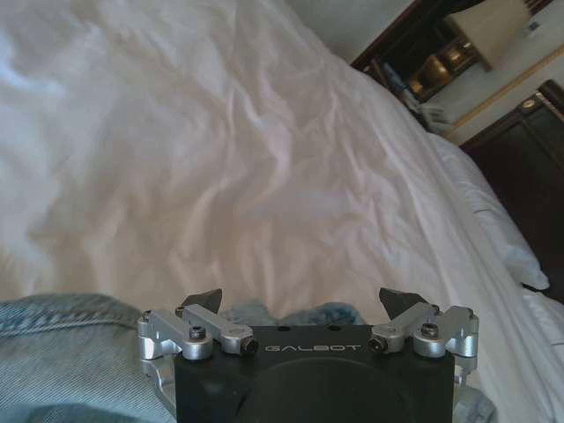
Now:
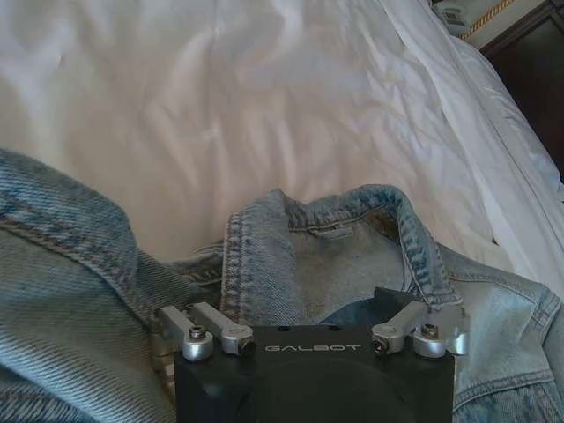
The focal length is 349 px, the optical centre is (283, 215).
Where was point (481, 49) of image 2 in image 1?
[461, 146]
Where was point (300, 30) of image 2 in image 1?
[288, 168]
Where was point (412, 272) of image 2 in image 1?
hidden
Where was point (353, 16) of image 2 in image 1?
[338, 136]
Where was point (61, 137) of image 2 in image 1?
[112, 290]
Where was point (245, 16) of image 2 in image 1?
[244, 166]
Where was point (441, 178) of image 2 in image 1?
[408, 280]
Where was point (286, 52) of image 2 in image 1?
[275, 188]
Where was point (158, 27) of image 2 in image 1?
[179, 190]
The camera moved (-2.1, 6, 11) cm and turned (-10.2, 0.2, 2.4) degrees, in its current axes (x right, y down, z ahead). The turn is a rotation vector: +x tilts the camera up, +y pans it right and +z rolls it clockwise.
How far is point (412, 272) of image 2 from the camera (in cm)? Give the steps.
In image 1: hidden, so can't triangulate
Depth ≈ 29.1 cm
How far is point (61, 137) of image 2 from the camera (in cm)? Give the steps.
In image 1: (112, 290)
Lens distortion: small
With the camera's turn undone = (112, 290) rotated by (10.2, -0.2, -2.4) degrees = (116, 234)
Disparity in y = 234 − 137 = 97 px
Pixels from centre = 234 − 215 = 19 px
Depth = (focal length × move down − pixels from centre × move ahead) / disparity = (349 × 6 − 19 × 11) / 97 = (2094 − 209) / 97 = 1885 / 97 = 19.4 cm
